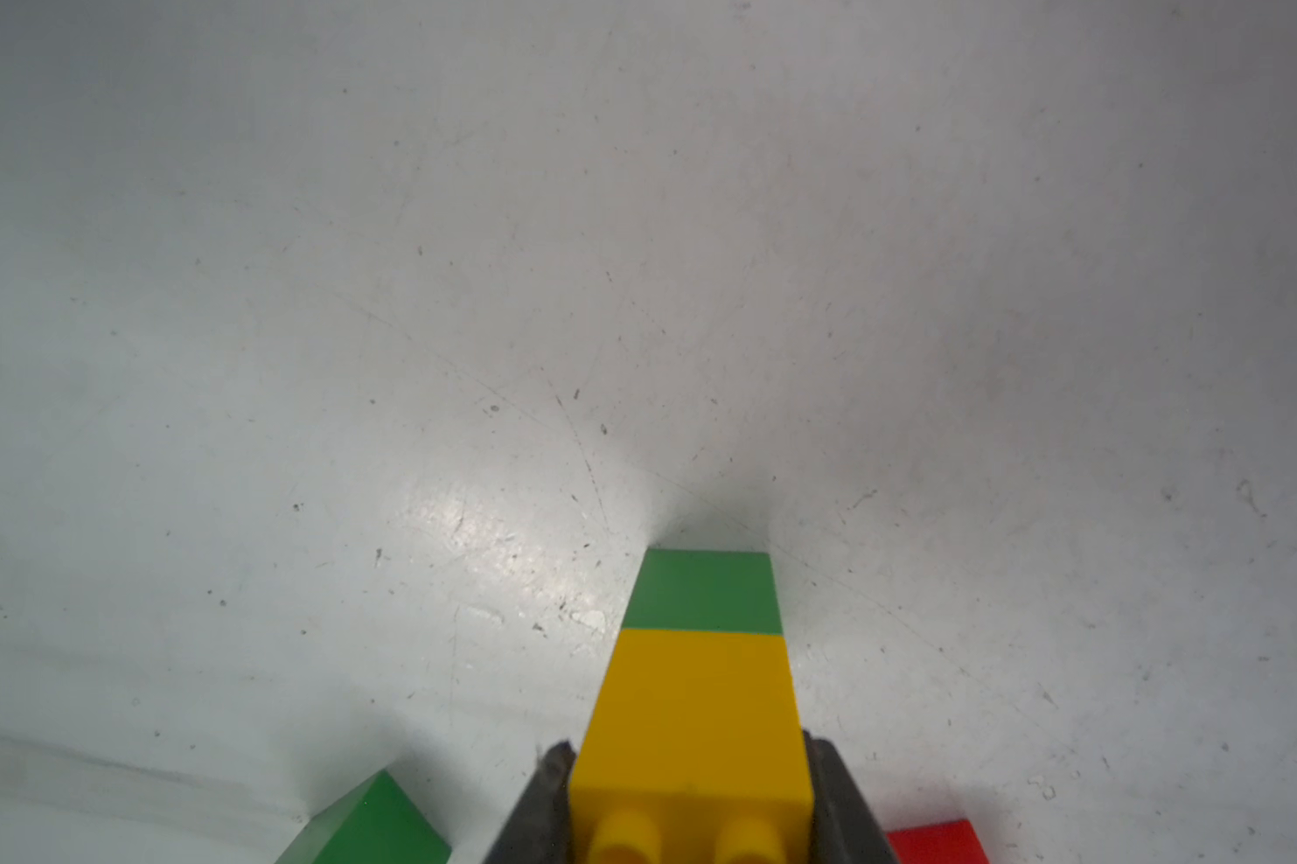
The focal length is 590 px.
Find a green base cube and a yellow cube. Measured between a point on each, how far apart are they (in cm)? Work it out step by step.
Green base cube: at (703, 594), depth ≈ 12.2 cm
Yellow cube: at (693, 698), depth ≈ 9.2 cm
Difference across the image ≈ 0.8 cm
Depth difference = 12.2 − 9.2 = 3.0 cm
Total distance = √(difference across the image² + depth difference²) = √(0.8² + 3.0²) = 3.1 cm
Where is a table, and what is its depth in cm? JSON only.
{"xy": [693, 233], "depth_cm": 12.8}
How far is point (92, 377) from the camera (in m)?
0.14
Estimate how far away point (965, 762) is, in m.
0.15
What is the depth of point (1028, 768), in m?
0.15
